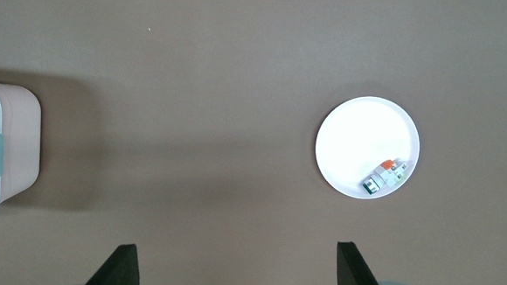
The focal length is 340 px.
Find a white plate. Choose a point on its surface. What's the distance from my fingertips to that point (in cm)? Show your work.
Where the fingertips would meet: pixel (237, 249), depth ≈ 16.4 cm
White plate: pixel (367, 131), depth ≈ 61.2 cm
Ahead = object depth - fingertip depth = 61.2 - 16.4 = 44.8 cm
Right of the fingertips ≈ 20.6 cm
Down from the fingertips ≈ -5.0 cm
Straight-line distance = sqrt(ahead^2 + right^2 + down^2) = sqrt(44.8^2 + 20.6^2 + (-5.0)^2) = 49.6 cm
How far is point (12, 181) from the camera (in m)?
0.548
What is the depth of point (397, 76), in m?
0.605
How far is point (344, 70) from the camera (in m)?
0.606
